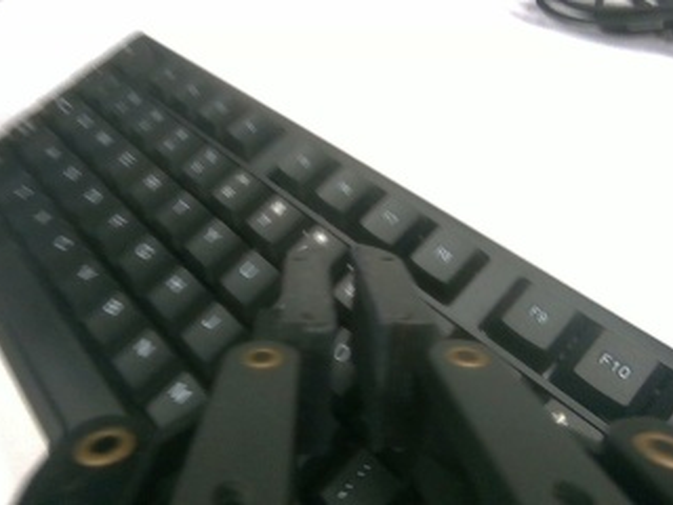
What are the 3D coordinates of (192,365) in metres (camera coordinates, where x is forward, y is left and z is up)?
(0.127, 0.041, -0.032)

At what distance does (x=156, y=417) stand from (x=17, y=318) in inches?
2.79

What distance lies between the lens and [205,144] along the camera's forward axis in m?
0.167

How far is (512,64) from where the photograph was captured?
20.0 cm

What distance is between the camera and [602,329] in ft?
0.374

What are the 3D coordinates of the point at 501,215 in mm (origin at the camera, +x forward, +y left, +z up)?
(161, -56, 13)

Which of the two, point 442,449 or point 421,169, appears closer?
point 442,449

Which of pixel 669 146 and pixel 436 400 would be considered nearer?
pixel 436 400

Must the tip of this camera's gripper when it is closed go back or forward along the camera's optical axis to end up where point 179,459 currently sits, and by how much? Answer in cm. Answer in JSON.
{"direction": "back", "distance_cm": 5.2}

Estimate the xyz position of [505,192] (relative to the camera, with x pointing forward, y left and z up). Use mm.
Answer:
(166, -59, 21)

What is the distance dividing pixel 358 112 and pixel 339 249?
0.091 meters

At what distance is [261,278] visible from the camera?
13.4 cm

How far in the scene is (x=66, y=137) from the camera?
0.608 feet

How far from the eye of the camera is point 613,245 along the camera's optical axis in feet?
0.493

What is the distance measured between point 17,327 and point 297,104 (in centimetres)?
14.1

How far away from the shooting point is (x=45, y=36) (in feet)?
0.879

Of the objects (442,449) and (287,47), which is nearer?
(442,449)

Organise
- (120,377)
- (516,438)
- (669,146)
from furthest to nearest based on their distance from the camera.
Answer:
(669,146) > (120,377) > (516,438)

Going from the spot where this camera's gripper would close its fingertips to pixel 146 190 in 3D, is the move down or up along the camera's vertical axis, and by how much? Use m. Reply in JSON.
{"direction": "up", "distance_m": 0.029}

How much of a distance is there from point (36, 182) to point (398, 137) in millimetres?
150

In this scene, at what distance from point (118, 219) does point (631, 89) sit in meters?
0.198

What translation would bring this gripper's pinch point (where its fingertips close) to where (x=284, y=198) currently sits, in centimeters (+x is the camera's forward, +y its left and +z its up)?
(3.7, 1.6, 2.4)

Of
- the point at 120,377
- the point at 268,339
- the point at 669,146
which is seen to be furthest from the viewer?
the point at 669,146

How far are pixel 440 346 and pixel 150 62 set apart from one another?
0.642 feet

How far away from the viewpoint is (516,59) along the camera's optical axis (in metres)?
0.201

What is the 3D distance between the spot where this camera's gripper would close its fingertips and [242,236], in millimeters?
48

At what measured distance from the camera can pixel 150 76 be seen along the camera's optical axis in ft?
0.649
